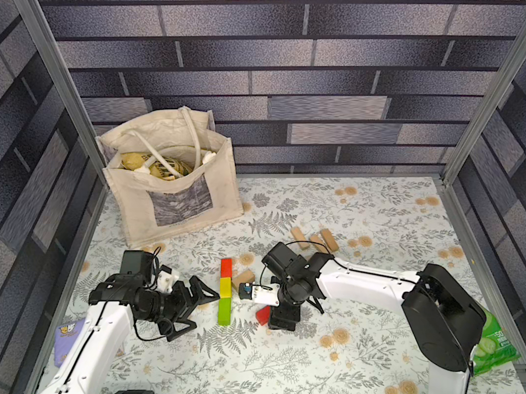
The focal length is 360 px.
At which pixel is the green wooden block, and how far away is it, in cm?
(224, 306), 92.2 cm
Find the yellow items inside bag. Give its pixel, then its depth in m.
(129, 161), 0.924 m
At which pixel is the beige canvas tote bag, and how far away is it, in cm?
(167, 171), 91.5 cm
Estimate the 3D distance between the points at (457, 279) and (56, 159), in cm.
115.3
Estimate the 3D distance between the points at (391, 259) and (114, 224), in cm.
84.2
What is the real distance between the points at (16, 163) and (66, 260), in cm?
33.6
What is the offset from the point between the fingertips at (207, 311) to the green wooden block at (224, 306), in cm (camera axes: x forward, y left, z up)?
11.4, -2.9, -2.0
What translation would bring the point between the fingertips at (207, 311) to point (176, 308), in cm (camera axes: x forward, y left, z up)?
-8.6, 4.9, 3.1
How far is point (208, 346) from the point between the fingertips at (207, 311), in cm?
12.3
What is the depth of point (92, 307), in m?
0.57
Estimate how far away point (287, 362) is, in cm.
84.9
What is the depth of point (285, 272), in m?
0.73
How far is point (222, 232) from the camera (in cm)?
109.0
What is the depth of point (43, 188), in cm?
91.6
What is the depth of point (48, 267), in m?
0.93
